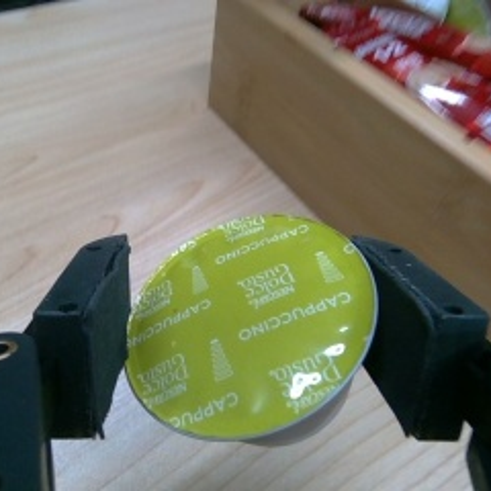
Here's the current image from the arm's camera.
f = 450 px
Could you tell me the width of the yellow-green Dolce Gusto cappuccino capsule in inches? roughly 1.7 inches
